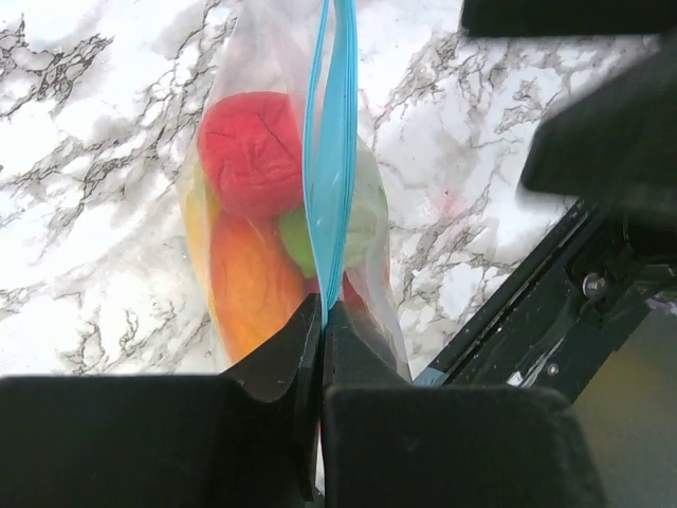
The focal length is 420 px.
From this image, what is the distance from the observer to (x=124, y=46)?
12.31 inches

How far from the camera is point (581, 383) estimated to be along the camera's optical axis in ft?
1.42

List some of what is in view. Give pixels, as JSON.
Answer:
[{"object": "zipper", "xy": [330, 159]}, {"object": "food", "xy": [251, 148]}, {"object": "zip-top bag", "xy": [372, 227]}]

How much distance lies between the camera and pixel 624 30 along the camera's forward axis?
0.11 m

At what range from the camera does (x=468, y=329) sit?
0.40m

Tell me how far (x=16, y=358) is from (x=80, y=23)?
9.84 inches

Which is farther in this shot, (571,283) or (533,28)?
(571,283)

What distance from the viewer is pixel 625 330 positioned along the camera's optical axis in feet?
1.47

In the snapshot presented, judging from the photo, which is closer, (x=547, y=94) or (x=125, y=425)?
(x=125, y=425)

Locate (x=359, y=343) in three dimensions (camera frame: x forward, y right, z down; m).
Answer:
(0.100, 0.004, 0.020)

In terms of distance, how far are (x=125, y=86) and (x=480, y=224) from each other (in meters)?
0.33

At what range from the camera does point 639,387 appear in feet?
1.49

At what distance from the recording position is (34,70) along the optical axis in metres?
0.30

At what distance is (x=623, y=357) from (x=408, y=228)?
0.29 m

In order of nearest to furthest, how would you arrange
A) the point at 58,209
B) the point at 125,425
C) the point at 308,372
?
the point at 125,425, the point at 308,372, the point at 58,209

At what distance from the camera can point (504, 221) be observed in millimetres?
407

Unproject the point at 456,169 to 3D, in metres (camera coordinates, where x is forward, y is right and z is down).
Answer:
(0.392, 0.109, -0.084)

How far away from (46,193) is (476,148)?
36.5cm
